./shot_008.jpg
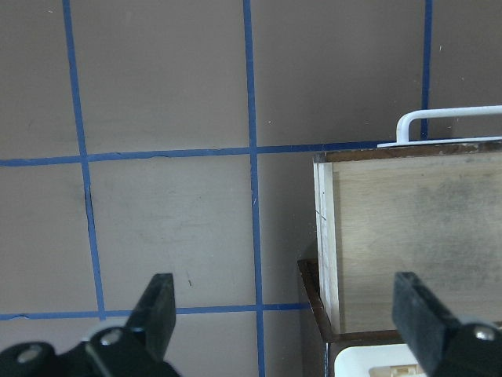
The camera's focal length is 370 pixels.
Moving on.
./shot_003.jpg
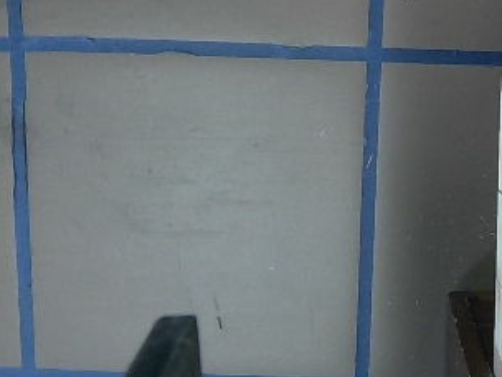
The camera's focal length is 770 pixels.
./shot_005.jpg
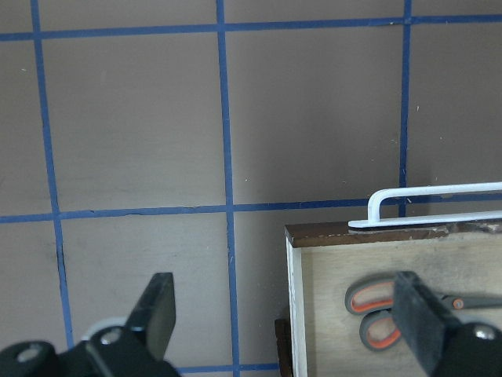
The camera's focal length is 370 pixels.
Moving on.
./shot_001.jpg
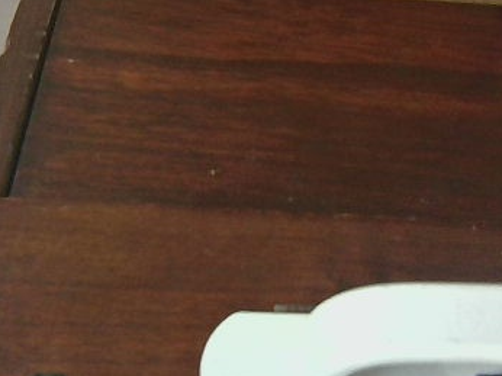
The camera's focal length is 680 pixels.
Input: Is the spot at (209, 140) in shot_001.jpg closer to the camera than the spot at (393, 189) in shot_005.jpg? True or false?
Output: true
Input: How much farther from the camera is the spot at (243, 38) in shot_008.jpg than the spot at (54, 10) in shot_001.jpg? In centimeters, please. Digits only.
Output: 26
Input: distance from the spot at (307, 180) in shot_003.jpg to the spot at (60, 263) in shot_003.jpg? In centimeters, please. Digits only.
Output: 18
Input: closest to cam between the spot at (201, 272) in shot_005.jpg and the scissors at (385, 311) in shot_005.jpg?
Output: scissors at (385, 311) in shot_005.jpg
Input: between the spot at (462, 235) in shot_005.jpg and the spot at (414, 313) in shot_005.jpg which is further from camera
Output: spot at (462, 235) in shot_005.jpg
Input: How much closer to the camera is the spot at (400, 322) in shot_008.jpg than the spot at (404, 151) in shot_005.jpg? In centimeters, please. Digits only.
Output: 37
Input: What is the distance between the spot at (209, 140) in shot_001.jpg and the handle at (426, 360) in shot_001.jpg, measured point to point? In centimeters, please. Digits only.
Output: 10
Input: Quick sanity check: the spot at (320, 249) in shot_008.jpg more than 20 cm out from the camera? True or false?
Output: true
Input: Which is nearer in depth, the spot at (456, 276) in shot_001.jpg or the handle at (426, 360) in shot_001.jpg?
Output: handle at (426, 360) in shot_001.jpg
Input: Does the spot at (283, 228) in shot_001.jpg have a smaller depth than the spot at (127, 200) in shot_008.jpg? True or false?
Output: true
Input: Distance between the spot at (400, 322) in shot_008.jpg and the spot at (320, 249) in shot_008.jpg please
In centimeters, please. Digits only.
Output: 28
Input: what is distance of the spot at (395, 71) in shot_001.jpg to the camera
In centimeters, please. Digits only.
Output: 23
